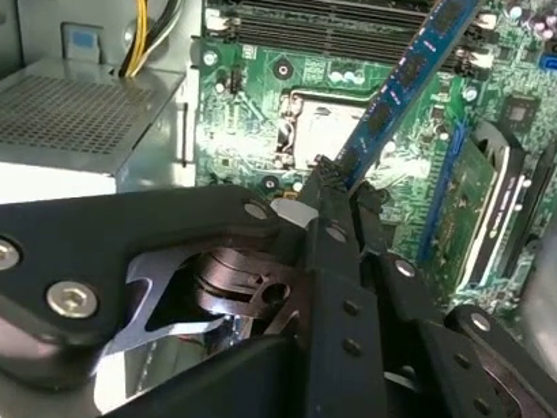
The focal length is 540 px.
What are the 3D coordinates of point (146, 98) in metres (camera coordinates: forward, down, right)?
(0.288, -0.057, -0.069)

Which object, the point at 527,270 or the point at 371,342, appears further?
the point at 527,270

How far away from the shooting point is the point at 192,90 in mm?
340

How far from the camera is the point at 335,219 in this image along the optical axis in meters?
0.13

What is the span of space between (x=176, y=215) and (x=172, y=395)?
4.0 cm

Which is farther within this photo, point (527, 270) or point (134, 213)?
point (527, 270)

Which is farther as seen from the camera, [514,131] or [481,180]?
[514,131]

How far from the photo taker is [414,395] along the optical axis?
8.8 centimetres

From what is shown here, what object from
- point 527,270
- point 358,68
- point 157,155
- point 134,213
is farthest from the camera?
point 527,270

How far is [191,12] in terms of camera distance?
1.043ft

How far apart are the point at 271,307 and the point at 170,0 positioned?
0.792 feet

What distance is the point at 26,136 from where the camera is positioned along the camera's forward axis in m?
0.23

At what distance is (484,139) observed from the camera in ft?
0.98

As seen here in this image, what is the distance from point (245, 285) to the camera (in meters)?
0.11

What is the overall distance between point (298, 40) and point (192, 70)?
0.07 metres

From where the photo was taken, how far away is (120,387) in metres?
0.25

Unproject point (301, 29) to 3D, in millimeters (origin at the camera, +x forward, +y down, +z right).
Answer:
(308, -100, 13)

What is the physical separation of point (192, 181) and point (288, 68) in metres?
0.10

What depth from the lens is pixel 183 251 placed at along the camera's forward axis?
9.8 cm

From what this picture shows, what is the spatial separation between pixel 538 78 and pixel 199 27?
7.96 inches

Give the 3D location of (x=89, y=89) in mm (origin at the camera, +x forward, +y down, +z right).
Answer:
(292, -63, -100)

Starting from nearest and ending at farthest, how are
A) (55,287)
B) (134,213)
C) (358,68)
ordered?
1. (55,287)
2. (134,213)
3. (358,68)

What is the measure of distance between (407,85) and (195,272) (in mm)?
86
